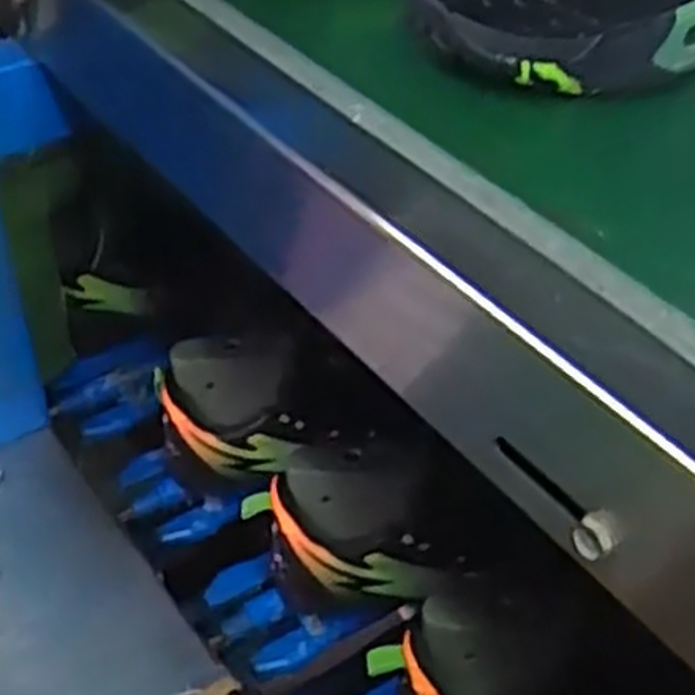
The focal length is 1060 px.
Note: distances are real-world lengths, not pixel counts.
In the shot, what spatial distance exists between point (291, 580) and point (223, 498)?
0.103 meters

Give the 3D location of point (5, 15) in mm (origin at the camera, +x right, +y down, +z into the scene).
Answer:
(-221, -214, 692)

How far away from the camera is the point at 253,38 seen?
53.3cm

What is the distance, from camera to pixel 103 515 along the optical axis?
831 mm

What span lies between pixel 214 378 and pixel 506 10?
35.3 centimetres

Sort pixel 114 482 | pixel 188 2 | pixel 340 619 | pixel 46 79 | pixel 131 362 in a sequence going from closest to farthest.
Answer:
pixel 188 2
pixel 46 79
pixel 340 619
pixel 114 482
pixel 131 362

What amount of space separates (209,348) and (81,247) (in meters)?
0.203

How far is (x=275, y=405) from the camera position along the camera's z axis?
2.558 feet

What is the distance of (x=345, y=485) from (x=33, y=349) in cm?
30.5

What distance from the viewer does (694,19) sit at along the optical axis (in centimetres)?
48.9

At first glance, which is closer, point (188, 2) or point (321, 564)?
point (188, 2)

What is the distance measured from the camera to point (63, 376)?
0.936 meters

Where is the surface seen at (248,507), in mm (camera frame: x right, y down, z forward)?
(-67, 109, 720)

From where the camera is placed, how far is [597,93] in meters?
0.490

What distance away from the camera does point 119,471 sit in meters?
0.853

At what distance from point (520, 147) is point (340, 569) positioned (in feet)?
1.083

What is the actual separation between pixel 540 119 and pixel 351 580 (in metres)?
0.354

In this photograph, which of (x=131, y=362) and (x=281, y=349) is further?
(x=131, y=362)

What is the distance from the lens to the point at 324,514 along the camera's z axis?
698 mm

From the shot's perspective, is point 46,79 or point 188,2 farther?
point 46,79

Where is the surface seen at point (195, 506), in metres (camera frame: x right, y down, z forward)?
(-0.120, 0.125, 0.827)

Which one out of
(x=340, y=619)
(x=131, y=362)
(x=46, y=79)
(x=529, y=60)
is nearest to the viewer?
(x=529, y=60)

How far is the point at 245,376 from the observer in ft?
2.533
